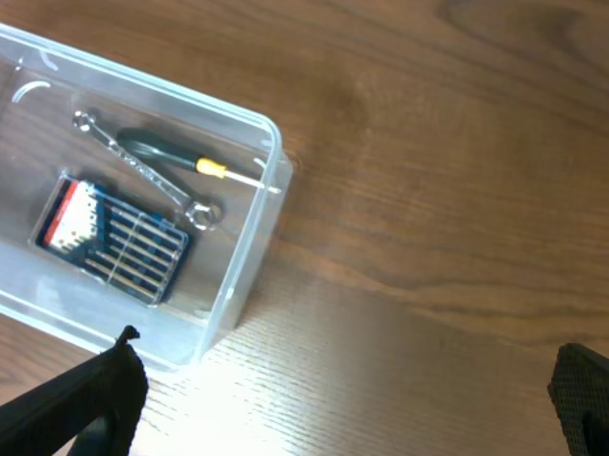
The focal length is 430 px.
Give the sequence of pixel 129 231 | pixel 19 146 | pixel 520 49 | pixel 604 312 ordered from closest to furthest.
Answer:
pixel 604 312 → pixel 520 49 → pixel 129 231 → pixel 19 146

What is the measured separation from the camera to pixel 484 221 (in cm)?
34.5

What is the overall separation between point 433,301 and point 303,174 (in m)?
0.156

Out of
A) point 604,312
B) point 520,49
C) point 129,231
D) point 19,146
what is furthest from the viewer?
point 19,146

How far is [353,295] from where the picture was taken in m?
0.362

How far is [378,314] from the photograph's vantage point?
357 millimetres

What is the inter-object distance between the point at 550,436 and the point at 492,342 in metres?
0.087

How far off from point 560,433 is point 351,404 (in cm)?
17.0

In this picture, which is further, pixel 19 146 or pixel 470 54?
pixel 19 146

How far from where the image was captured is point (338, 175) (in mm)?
371

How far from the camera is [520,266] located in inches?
13.27

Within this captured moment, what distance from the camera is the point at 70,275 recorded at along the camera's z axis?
41.0 centimetres

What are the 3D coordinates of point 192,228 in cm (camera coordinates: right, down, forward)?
(-9.8, 0.0, 39.2)

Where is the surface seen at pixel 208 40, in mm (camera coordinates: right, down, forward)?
(-88, -174, 401)

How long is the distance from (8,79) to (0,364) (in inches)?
10.64

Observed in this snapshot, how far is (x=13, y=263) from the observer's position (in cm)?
42.2

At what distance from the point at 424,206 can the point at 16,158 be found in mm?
384

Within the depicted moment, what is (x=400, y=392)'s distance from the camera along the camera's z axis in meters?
0.350

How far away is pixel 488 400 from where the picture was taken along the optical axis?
33.6 cm

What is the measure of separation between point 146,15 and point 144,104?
9.0cm

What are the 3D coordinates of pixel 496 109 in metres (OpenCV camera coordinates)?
(0.164, -0.101, 0.348)

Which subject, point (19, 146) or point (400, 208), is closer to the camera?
point (400, 208)

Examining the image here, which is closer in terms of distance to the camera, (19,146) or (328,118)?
(328,118)
